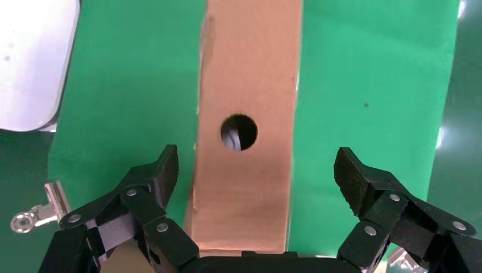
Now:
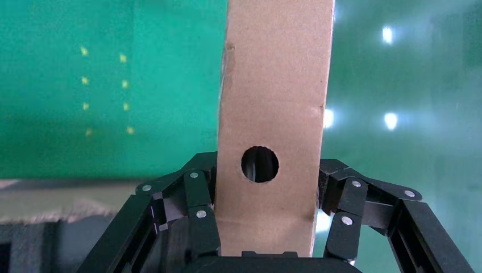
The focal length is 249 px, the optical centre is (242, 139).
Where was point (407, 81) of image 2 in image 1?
out of view
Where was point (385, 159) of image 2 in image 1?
out of view
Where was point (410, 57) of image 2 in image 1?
out of view
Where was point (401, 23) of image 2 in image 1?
out of view
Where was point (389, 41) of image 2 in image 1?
out of view
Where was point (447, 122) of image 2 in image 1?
out of view
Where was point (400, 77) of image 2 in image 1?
out of view
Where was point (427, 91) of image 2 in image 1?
out of view
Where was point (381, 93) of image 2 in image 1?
out of view
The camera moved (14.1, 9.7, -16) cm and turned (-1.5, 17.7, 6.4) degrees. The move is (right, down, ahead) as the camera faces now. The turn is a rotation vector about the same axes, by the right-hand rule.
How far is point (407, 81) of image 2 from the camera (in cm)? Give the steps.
In image 1: out of view, so can't triangulate
Estimated depth ~ 88.3 cm
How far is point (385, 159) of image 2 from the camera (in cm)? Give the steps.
In image 1: out of view, so can't triangulate
Estimated depth ~ 83.9 cm
